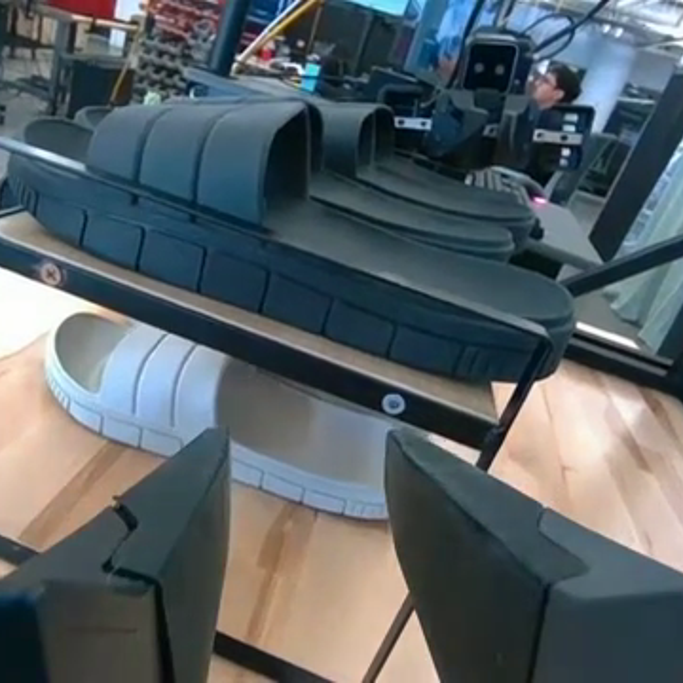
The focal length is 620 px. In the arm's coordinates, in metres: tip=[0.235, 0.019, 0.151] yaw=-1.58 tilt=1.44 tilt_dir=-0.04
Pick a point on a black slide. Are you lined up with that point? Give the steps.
Black slide: at (186, 207)
Where the gripper would land if it went straight down: below the picture
Gap right in the picture: about -0.036 m
Gap up in the picture: about 0.122 m
Picture right, in the arm's axes = (cos(yaw), sin(yaw)) = (cos(-1.58), sin(-1.58)) = (-0.009, -1.000)
Picture up, in the arm's axes = (-sin(yaw), cos(yaw)) = (1.000, -0.009)
Move = gap right * picture right + gap up * picture up = -0.036 * (-0.009, -1.000) + 0.122 * (1.000, -0.009) = (0.122, 0.035) m
Goal = tip + move = (0.235, 0.019) + (0.122, 0.035) = (0.357, 0.054) m
Distance to move = sqrt(0.122^2 + 0.035^2) = 0.127 m
Lined up (within 0.02 m)? 0.127 >= 0.02, so no
